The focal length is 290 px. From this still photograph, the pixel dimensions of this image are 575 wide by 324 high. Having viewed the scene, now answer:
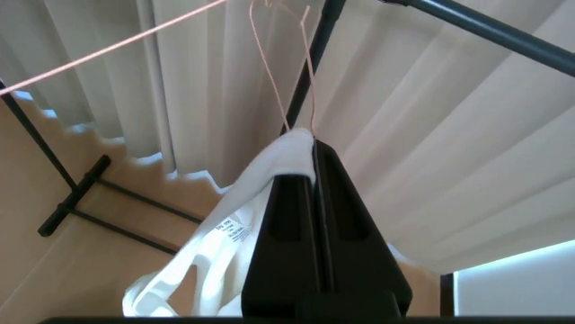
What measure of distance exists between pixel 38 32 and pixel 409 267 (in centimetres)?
166.0

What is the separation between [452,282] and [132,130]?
56.21 inches

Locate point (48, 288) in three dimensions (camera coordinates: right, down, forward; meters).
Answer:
(-0.825, 0.439, 0.992)

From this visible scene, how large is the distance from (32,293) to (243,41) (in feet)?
3.581

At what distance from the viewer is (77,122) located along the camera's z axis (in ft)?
4.300

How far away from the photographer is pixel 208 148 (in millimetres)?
1207

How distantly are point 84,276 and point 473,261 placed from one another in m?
1.442

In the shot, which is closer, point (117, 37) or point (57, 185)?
point (117, 37)

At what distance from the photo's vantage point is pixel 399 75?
639 mm

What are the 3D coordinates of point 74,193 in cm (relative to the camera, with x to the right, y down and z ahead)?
(-84.9, 12.9, 114.7)

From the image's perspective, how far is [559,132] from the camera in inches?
24.53

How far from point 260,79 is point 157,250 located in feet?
2.592

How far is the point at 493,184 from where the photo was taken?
0.789 meters

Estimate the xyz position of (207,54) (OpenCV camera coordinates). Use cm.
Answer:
(-21.5, -29.3, 79.2)

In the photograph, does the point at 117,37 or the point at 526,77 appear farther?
the point at 117,37

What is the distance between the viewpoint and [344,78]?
705 millimetres

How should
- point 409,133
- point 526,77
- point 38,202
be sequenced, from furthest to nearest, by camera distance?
point 38,202 > point 409,133 > point 526,77

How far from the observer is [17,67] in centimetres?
102.9

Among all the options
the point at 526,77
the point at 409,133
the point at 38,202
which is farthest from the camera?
the point at 38,202

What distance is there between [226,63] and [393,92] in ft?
1.455

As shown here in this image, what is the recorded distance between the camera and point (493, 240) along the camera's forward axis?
3.328 ft

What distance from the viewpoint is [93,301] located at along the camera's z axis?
1.005 m

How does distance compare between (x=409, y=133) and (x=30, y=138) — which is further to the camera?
(x=30, y=138)
